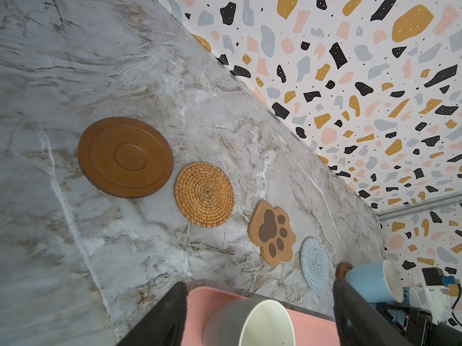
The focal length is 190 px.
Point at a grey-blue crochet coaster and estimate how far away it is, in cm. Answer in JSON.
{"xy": [315, 264], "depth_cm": 44.8}
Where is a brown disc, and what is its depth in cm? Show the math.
Location: (125, 153)
Opposite edges: (116, 196), (133, 119)
Size in the image = √((133 − 116)² + (196 − 119)²) = 79 px
Real size ≈ 10.9 cm
Depth = focal length × real size ÷ size in the image = 190 × 10.9 ÷ 79 = 26.2 cm
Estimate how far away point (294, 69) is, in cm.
49.2
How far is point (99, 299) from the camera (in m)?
0.208
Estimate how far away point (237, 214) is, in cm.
35.9
